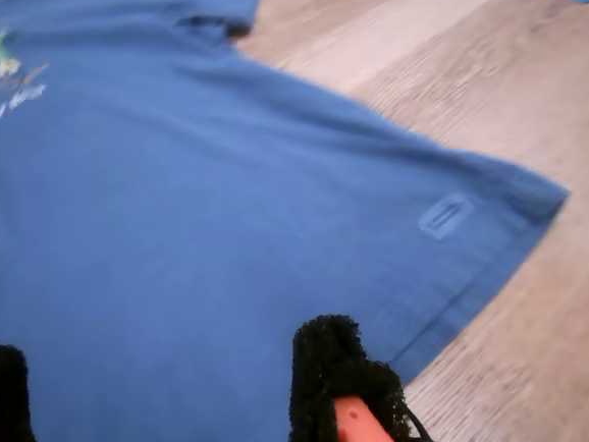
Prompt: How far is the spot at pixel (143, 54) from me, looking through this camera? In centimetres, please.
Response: roughly 28.8 cm

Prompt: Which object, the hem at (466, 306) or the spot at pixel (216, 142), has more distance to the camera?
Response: the spot at pixel (216, 142)

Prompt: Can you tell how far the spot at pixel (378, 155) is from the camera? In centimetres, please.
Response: roughly 24.1 cm

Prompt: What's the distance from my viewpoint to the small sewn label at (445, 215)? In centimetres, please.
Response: roughly 22.6 cm

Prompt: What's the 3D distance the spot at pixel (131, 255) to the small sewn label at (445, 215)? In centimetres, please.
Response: roughly 20.1 cm

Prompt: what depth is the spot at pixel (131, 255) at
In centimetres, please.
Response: roughly 21.7 cm

